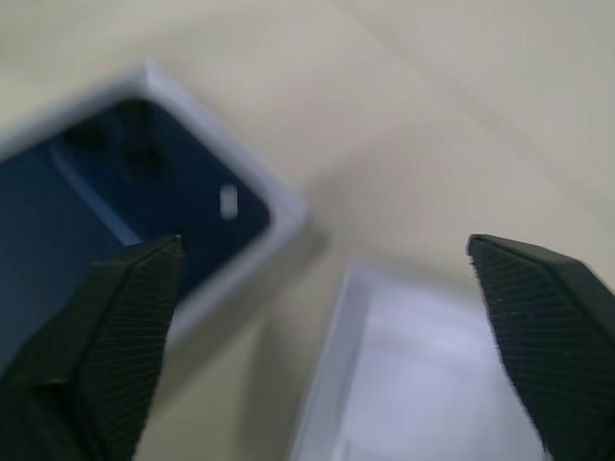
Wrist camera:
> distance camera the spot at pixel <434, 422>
14.3 cm
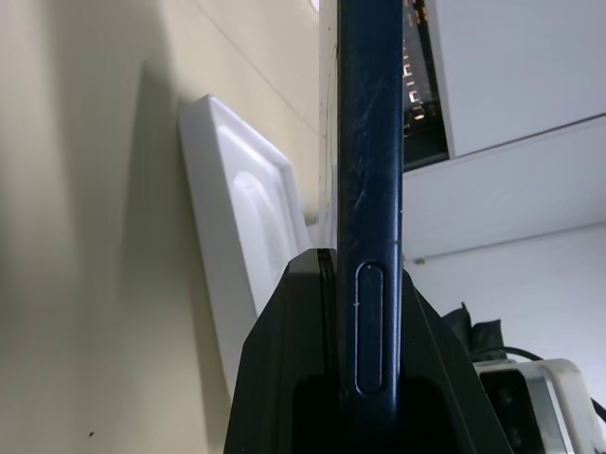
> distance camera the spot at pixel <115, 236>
13.7 cm
